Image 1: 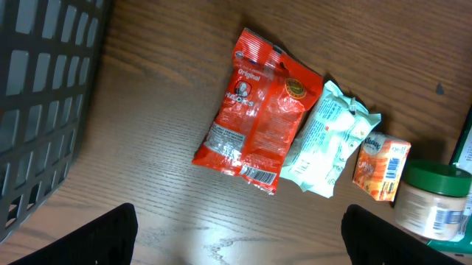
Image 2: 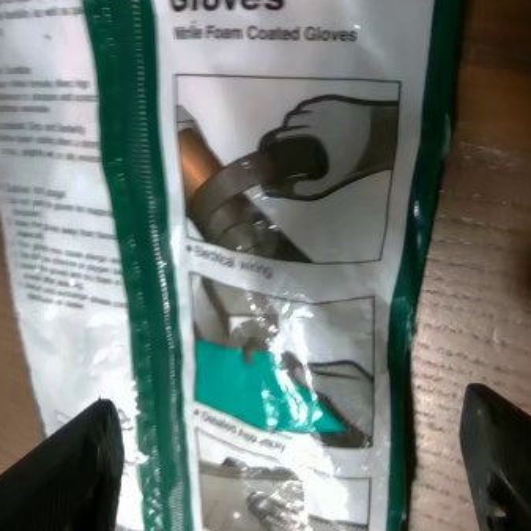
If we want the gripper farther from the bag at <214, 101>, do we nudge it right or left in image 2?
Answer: Right
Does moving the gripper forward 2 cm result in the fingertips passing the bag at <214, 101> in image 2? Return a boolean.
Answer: False
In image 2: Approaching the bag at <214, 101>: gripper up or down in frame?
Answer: Up
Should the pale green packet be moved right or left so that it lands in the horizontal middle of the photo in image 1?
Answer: Left
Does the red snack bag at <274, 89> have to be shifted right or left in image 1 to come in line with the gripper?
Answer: Left
